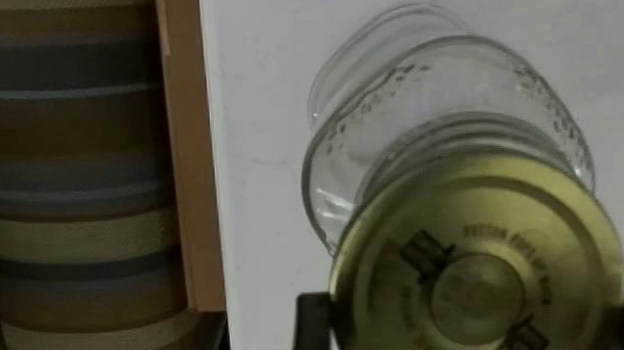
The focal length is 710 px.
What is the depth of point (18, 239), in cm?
41.2
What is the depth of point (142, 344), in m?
0.44
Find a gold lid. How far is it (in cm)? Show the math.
Position in the image: (480, 253)
Endpoints: (333, 301), (623, 286)
Span in pixels = sqrt((623 - 333)^2 + (301 - 286)^2) = 290 px
Actual span: about 6.4 cm
Distance = focal length * actual span / span in pixels = 710 * 6.4 / 290 = 15.7 cm
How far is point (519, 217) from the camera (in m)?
0.15
